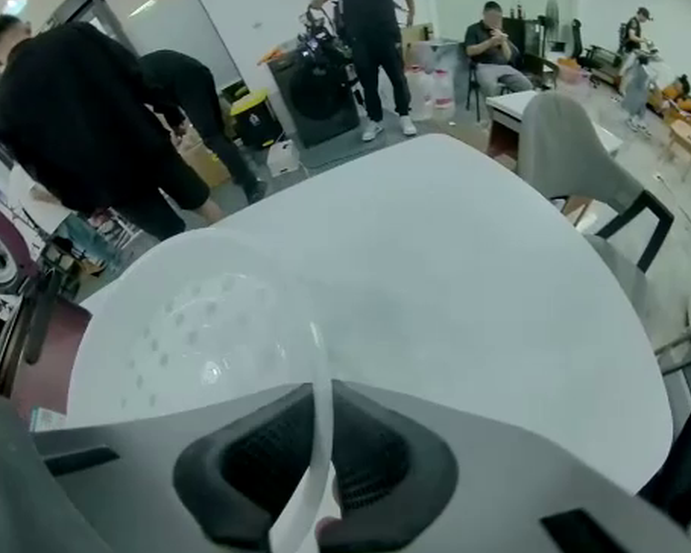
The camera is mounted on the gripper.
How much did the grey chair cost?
The photo can't show that.

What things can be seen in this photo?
A white table, a white piece with holes held in a gripper, a grey chair, a dark front-loading machine, bottles and several people.

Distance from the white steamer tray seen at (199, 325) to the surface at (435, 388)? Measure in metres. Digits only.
0.207

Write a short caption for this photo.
A gripper holds a white perforated item over a white table while people work in the room behind.

